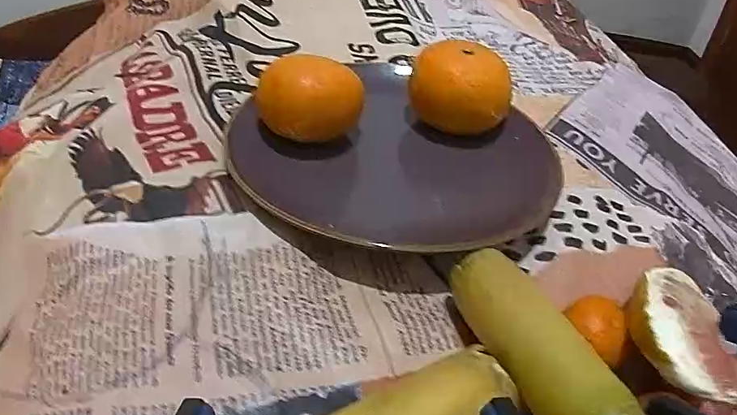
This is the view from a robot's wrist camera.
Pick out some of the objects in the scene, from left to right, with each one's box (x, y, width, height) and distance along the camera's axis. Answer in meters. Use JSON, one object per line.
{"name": "dark round plate", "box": [226, 64, 337, 189], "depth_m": 0.276}
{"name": "small orange fruit", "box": [254, 54, 111, 89], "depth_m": 0.258}
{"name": "orange", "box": [409, 40, 103, 96], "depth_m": 0.274}
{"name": "orange", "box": [564, 295, 64, 74], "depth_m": 0.194}

